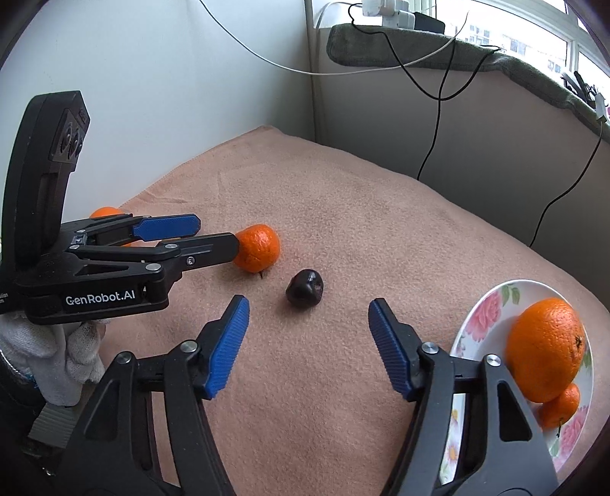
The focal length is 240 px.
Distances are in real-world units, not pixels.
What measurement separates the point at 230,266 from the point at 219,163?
0.621ft

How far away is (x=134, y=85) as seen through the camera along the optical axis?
186mm

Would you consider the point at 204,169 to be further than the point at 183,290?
Yes

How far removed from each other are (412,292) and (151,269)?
0.552 feet

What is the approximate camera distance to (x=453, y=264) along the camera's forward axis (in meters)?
0.174

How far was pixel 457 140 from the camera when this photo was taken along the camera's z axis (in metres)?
0.281

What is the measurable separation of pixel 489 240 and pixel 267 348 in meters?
0.230

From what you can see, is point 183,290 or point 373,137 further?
point 373,137

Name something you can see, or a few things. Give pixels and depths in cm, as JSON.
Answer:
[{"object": "dark plum", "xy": [305, 287], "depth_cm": 15.3}]

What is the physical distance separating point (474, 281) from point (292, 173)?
229 millimetres

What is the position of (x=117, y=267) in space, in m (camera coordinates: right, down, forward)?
(-0.081, 0.011, 0.077)

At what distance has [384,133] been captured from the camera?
37.1cm

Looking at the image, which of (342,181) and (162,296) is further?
(342,181)

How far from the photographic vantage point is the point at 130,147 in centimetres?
22.9

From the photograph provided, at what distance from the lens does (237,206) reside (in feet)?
0.800

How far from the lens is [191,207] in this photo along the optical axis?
9.87 inches

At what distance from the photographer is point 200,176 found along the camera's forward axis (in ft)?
0.972

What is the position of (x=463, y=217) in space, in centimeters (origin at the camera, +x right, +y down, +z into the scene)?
(16.7, -2.5, 20.9)
